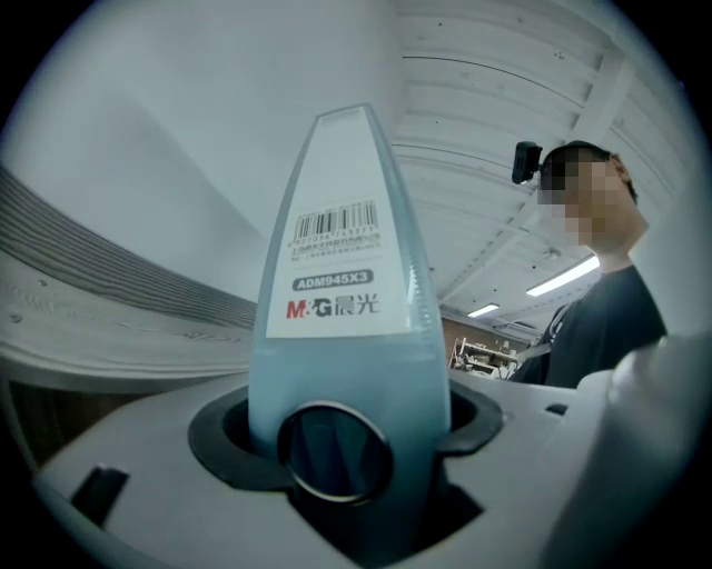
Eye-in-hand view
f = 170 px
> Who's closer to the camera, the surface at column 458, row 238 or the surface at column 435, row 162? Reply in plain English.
Of the surface at column 458, row 238 and the surface at column 435, row 162, nearest the camera position is the surface at column 435, row 162.
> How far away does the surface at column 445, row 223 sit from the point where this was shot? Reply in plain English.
The surface at column 445, row 223 has a depth from the camera of 6.6 ft.
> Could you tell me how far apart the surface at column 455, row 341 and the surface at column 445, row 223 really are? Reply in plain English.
The 3D distance between the surface at column 455, row 341 and the surface at column 445, row 223 comes to 14.2 ft.
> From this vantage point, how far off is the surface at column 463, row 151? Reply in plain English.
The surface at column 463, row 151 has a depth from the camera of 3.5 ft.
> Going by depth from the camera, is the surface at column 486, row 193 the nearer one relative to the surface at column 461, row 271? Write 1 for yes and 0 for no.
1
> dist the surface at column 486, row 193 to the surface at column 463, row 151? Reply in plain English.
Taking depth into account, the surface at column 486, row 193 and the surface at column 463, row 151 are 1.7 ft apart.
